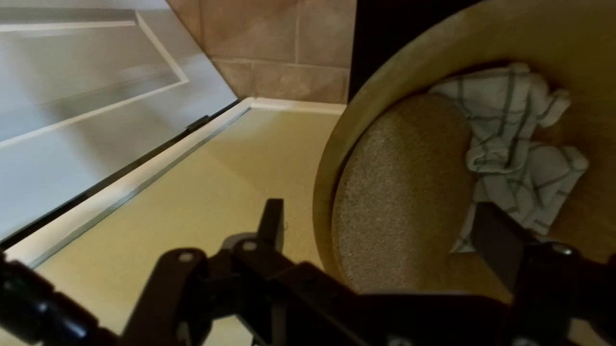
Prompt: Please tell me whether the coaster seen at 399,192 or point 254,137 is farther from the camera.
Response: Point 254,137.

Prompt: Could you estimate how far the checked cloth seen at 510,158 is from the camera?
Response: 0.330 meters.

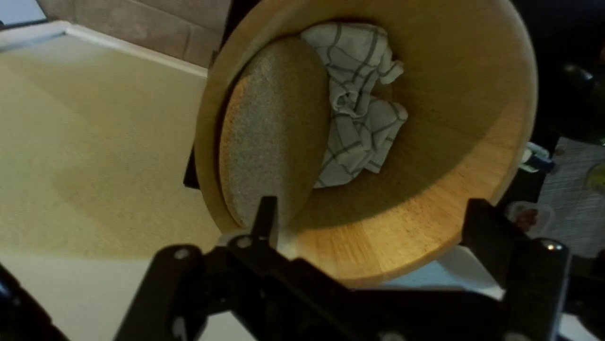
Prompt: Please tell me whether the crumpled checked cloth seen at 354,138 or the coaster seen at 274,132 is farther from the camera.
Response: The crumpled checked cloth.

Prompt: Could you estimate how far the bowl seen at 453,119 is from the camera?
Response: 0.379 meters.

